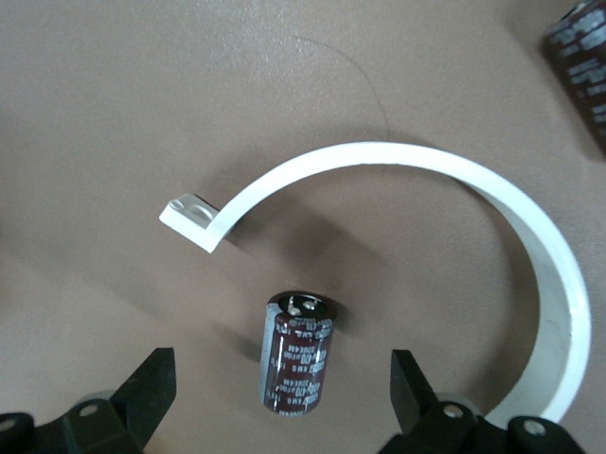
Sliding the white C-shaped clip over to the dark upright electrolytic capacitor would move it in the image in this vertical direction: down.
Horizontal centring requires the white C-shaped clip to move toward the left.
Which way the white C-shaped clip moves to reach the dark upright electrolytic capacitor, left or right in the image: left.
